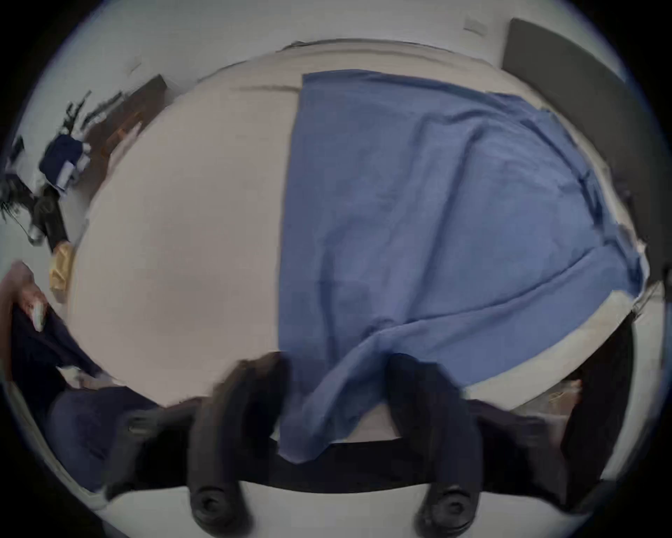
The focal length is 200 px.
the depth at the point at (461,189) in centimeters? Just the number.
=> 16.9
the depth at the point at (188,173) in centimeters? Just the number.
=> 18.0
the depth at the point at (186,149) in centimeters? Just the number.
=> 20.8
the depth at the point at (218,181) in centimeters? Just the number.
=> 16.4
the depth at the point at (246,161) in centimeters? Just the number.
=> 16.6
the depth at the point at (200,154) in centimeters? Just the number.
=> 19.1
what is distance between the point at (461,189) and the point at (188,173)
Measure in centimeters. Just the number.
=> 31.0
